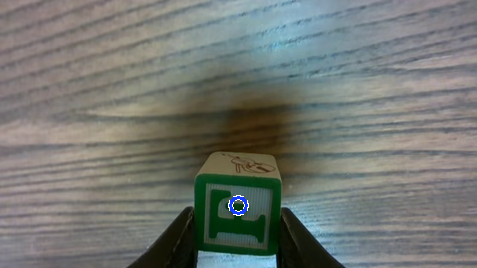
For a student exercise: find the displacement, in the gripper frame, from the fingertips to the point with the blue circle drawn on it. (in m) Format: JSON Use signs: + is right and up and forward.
{"right_m": 0.001, "up_m": 0.015, "forward_m": -0.008}

